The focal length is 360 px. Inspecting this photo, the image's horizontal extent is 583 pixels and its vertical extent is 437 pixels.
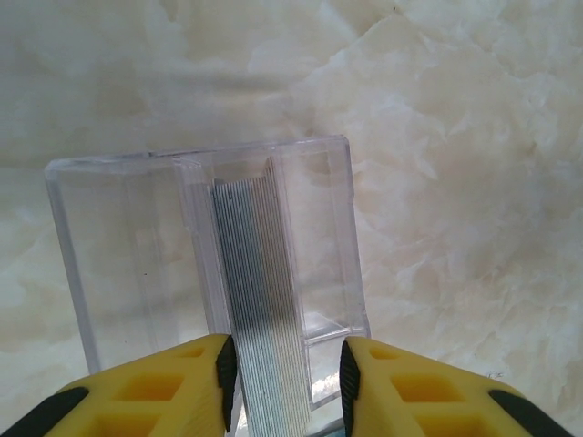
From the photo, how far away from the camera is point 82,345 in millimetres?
155

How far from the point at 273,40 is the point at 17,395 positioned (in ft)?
0.638

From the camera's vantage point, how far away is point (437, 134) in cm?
21.0

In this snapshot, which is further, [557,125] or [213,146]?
[557,125]

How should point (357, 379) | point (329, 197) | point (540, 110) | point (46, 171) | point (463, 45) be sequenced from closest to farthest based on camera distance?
point (357, 379) → point (46, 171) → point (329, 197) → point (463, 45) → point (540, 110)

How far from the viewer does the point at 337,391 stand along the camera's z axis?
0.655ft

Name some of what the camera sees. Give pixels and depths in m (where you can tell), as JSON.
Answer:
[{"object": "clear plastic case", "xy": [118, 255]}, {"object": "credit cards", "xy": [260, 300], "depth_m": 0.107}]

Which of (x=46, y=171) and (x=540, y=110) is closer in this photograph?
(x=46, y=171)

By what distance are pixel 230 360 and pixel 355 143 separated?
0.140 meters

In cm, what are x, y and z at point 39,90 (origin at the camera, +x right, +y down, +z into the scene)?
(-9.9, -5.3, 14.3)

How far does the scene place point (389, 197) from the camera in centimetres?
20.2

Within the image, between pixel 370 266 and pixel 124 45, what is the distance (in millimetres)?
161

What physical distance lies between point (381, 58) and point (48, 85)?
16.0 cm

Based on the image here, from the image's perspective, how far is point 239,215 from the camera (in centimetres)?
10.3

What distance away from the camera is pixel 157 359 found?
2.95 inches

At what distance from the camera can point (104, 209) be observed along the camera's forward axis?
15.4 centimetres

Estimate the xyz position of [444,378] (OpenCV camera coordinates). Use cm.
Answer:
(3.0, 3.0, 6.8)

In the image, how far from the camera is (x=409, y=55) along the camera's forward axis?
199 millimetres
